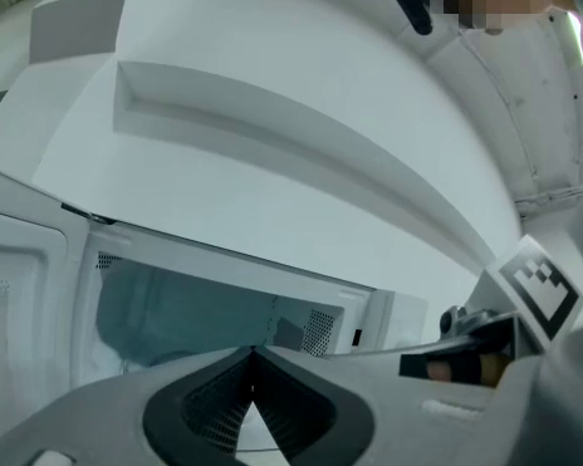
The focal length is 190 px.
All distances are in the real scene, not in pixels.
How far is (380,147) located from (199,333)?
2.510ft

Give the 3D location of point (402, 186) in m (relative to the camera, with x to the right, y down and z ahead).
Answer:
(0.482, -0.205, 0.788)

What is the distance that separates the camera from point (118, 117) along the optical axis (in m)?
0.407

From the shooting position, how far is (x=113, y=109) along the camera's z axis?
1.215 ft

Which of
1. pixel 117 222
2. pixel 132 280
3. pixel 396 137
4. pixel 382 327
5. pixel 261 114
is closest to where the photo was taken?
pixel 117 222

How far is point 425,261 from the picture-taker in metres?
0.893

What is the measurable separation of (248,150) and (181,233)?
0.337 m

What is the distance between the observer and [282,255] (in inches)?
22.39

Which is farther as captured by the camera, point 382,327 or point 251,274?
point 382,327

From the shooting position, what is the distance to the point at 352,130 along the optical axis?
566mm

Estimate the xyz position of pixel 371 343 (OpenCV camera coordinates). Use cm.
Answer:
(10.7, 13.7, 21.5)

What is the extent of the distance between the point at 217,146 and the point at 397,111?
75.3cm

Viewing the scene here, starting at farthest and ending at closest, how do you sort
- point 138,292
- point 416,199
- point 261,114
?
point 416,199
point 261,114
point 138,292

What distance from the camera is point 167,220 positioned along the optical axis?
44.6 centimetres

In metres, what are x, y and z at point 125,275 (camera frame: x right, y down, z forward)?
(-0.276, 0.067, 0.236)

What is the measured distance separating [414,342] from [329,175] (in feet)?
1.955

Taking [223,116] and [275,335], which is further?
[223,116]

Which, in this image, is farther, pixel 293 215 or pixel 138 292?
pixel 293 215

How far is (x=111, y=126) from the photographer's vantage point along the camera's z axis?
1.266 ft

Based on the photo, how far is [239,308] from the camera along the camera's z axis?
1.351ft

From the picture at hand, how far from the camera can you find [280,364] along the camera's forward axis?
7.7 centimetres

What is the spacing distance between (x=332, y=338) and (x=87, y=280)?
285mm

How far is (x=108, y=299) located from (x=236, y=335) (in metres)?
0.289
